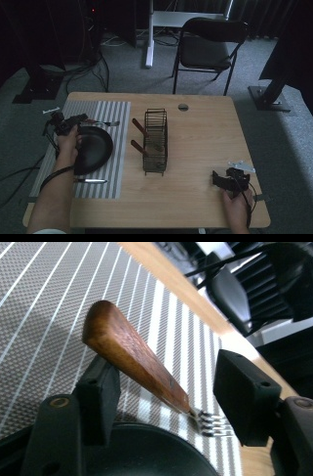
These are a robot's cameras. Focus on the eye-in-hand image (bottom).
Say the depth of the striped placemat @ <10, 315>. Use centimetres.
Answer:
About 11.0 cm
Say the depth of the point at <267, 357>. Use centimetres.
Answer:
About 143.4 cm
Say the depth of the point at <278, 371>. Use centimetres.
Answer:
About 147.6 cm
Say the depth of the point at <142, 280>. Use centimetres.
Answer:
About 21.4 cm
